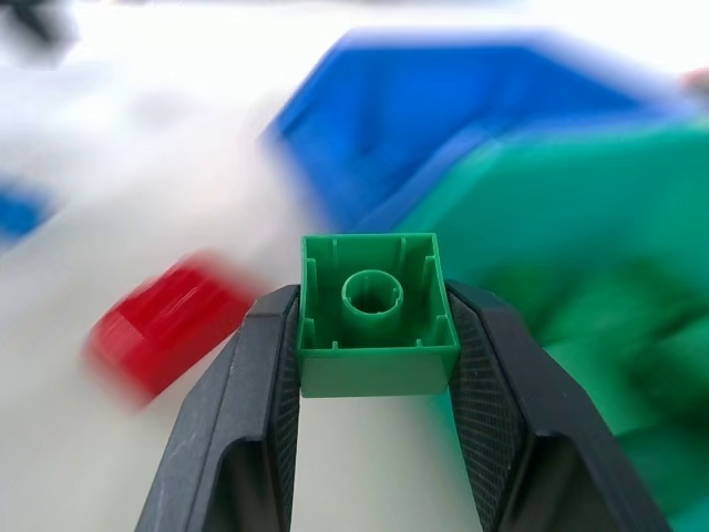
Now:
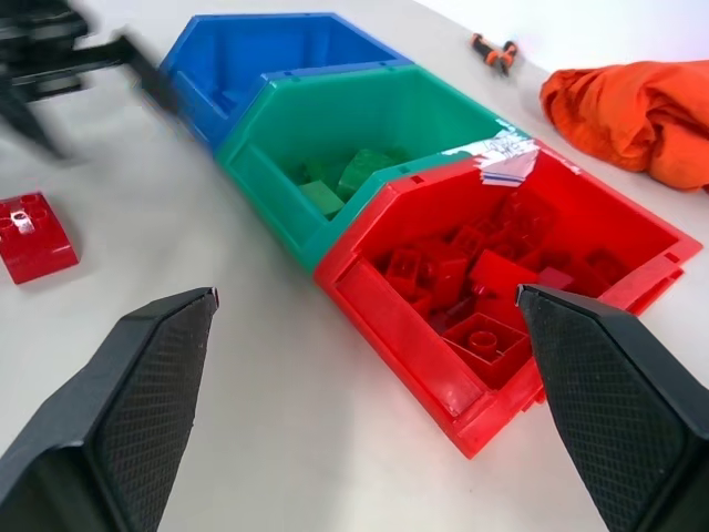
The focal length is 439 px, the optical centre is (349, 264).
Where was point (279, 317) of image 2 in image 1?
out of view
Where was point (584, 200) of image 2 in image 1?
out of view
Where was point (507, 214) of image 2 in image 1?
out of view
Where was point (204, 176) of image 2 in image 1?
hidden
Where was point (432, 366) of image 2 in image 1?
out of view
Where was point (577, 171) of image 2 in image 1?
out of view
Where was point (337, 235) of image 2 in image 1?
out of view
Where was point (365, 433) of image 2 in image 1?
out of view
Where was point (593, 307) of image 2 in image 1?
on the gripper
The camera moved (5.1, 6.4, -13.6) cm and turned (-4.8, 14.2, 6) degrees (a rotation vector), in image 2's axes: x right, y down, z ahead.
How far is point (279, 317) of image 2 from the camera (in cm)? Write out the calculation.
Same point in image 1: out of view, so can't triangulate
Depth by eye ≈ 24.6 cm
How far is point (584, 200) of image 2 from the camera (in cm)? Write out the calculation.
Same point in image 1: out of view, so can't triangulate
Depth by eye ≈ 27.2 cm
